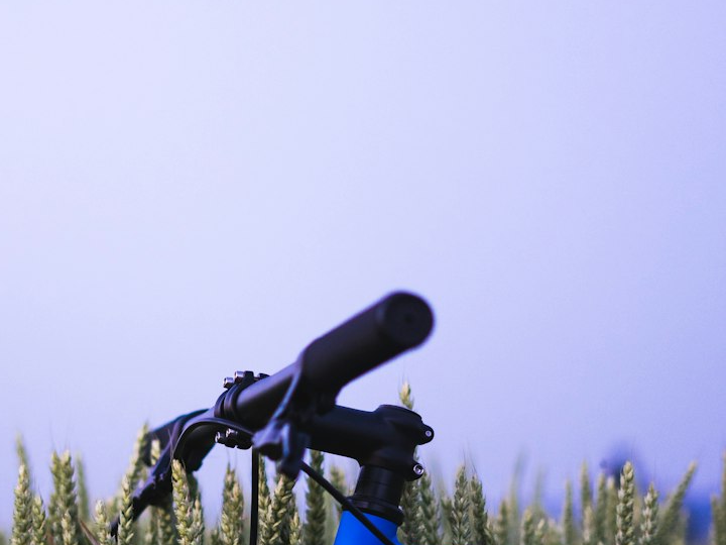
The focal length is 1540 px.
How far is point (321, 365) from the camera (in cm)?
84.7
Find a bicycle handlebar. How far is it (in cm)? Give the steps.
Pixel: (295, 392)
Opposite edges: (132, 498), (432, 316)
Apparent span = √((432 - 132)² + (498 - 316)²) = 351 px
Physical span ≈ 19.4 cm
Depth = focal length · physical span / apparent span = 1540 · 19.4 / 351 = 85.1 cm
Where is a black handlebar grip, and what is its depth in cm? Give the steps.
Pixel: (365, 341)
Opposite edges: (305, 377), (429, 305)
Apparent span = √((429 - 305)² + (377 - 305)²) = 143 px
Physical span ≈ 7.7 cm
Depth = focal length · physical span / apparent span = 1540 · 7.7 / 143 = 82.9 cm
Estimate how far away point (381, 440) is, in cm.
100.0
